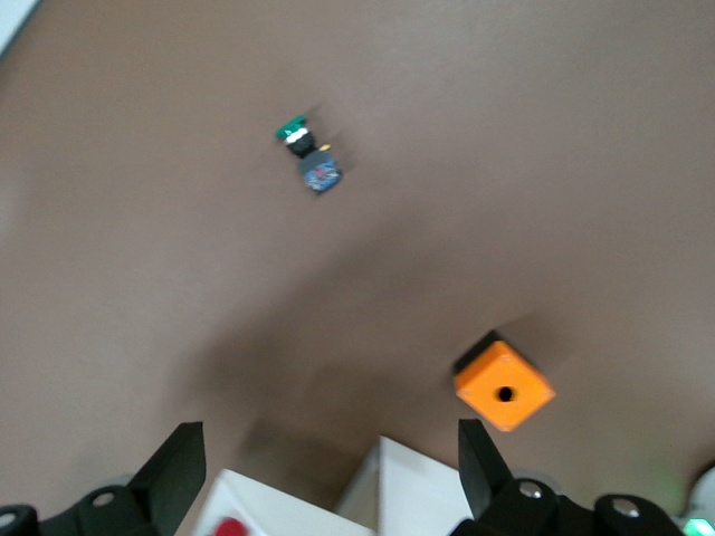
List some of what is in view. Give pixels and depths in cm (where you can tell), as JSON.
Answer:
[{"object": "red cap", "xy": [229, 527]}, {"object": "green-capped button", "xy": [307, 156], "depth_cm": 44.8}, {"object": "drawer", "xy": [268, 503]}]

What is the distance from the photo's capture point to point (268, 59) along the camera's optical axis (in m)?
0.45

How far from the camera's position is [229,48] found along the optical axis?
445 mm

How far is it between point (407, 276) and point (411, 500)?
0.866ft

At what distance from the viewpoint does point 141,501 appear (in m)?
0.11

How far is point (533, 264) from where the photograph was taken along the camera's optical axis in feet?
1.64

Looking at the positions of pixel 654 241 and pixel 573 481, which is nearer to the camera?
pixel 654 241

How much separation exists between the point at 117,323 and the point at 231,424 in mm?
208

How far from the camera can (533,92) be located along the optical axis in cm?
43.8

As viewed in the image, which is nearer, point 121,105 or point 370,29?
point 370,29

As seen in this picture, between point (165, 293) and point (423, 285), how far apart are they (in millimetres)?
325

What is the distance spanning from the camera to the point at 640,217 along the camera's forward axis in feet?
1.55

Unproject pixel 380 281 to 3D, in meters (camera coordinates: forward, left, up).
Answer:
(0.521, -0.024, -0.015)

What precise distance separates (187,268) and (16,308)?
0.25 meters

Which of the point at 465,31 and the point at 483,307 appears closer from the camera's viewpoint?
the point at 465,31

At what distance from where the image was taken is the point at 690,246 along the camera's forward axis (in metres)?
0.48

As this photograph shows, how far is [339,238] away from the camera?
1.661 ft

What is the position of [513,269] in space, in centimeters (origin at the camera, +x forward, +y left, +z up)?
(50.3, -17.8, 0.0)
